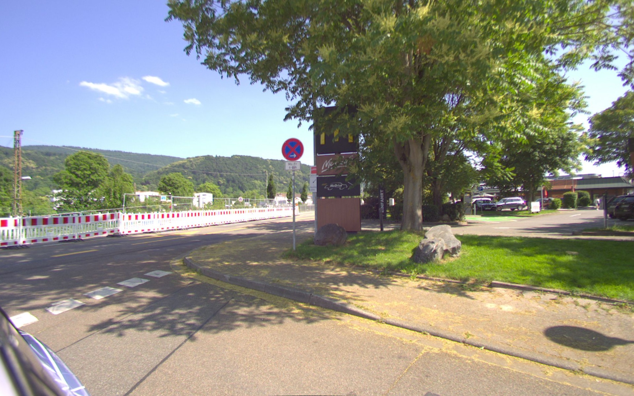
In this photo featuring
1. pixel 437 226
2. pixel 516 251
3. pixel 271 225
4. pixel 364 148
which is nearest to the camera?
pixel 516 251

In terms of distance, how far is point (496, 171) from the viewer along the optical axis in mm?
21972

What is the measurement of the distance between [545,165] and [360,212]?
26.4 m

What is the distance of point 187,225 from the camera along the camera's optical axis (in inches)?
786

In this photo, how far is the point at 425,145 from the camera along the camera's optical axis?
9.15 meters

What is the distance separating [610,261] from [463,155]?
57.9ft

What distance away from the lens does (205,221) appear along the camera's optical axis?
22.2 m

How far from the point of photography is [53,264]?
8.00 meters

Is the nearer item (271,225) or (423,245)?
(423,245)

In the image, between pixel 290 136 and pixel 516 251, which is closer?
pixel 516 251

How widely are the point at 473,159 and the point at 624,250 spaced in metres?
16.8

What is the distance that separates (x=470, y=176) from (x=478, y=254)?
14.1 m

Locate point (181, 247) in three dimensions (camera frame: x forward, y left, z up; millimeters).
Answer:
(11526, 4559, -1727)

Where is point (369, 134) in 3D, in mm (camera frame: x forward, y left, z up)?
(10440, -1821, 1936)

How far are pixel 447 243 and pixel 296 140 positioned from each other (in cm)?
431

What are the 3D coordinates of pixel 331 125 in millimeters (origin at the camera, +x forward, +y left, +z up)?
(9922, -569, 2094)

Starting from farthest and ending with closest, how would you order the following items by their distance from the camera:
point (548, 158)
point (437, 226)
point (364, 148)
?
1. point (548, 158)
2. point (364, 148)
3. point (437, 226)

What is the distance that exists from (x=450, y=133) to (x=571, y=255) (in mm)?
3242

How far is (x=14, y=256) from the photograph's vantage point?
9.21m

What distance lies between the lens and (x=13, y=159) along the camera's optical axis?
1398 inches

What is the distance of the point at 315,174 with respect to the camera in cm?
1262

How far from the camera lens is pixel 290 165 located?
8.46m

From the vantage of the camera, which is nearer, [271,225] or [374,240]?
[374,240]
